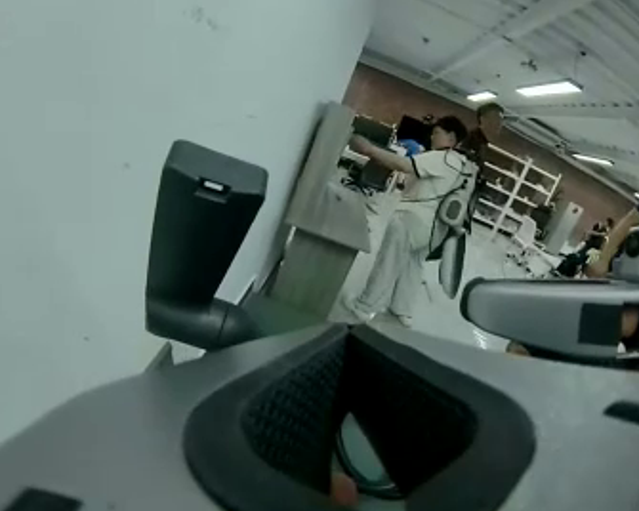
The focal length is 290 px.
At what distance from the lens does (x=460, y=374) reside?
0.233 feet

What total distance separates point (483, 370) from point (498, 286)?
0.070 metres

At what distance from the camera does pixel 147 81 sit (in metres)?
0.250

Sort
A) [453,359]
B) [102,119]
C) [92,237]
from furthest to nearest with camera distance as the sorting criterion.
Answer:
[92,237] > [102,119] > [453,359]

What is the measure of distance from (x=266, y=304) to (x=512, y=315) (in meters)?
1.470

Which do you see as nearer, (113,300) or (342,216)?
(113,300)

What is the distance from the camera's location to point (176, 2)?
214 millimetres

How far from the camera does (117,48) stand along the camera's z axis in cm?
18.9

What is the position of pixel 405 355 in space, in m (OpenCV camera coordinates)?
(0.026, 0.032, 0.089)

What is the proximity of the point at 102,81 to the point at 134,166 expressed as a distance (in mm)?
120

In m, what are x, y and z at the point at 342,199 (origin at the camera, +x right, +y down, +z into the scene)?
(0.147, -0.364, 1.851)

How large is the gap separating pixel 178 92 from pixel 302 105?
0.682 m

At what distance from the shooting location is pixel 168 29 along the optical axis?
0.229 metres

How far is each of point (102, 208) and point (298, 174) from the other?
116.0 cm

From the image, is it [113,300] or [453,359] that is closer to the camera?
[453,359]

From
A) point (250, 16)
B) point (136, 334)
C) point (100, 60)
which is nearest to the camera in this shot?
point (100, 60)

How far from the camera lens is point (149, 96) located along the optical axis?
0.870ft

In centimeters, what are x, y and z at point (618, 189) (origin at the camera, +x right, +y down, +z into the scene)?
(580.9, -95.5, 383.5)

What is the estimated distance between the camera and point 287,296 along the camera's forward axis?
1609mm

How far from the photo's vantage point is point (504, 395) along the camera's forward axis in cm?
5.9

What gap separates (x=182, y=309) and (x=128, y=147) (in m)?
0.211

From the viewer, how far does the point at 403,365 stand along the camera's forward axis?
85 millimetres

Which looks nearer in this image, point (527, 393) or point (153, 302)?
point (527, 393)
